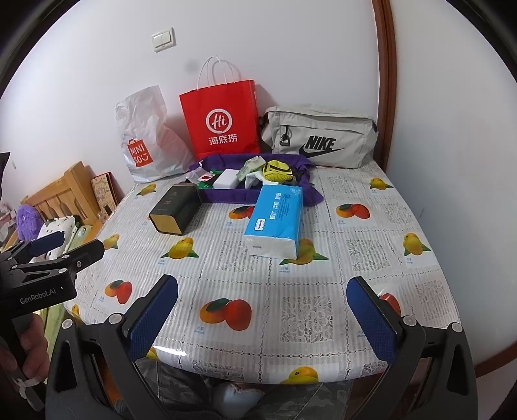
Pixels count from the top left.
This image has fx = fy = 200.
Let me know the depth of the blue tissue pack.
(a) 32.6 centimeters
(b) 4.2 centimeters
(c) 16.4 centimeters
(d) 8.3 centimeters
(a)
Let me know the depth of the red paper bag at (221, 114).
(a) 35.6 centimeters
(b) 54.9 centimeters
(b)
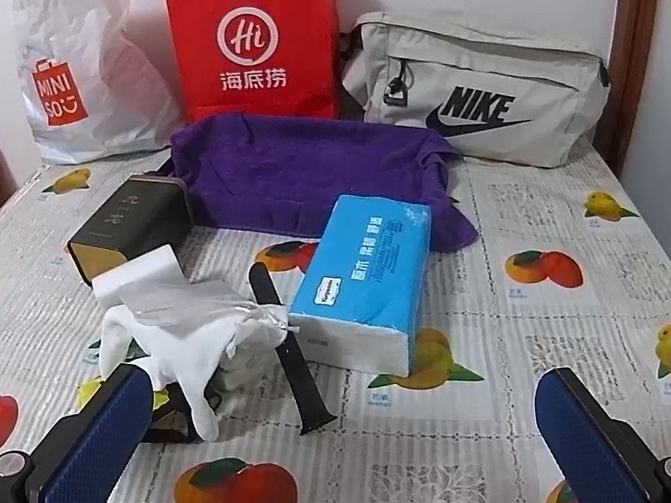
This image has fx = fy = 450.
Let me know the depth of the Miniso plastic bag at (96, 98).
(a) 34.4 centimeters
(b) 128.3 centimeters
(c) 53.4 centimeters
(d) 82.8 centimeters
(c)
Let me know the depth of the purple towel.
(a) 56.3 centimeters
(b) 29.2 centimeters
(a)
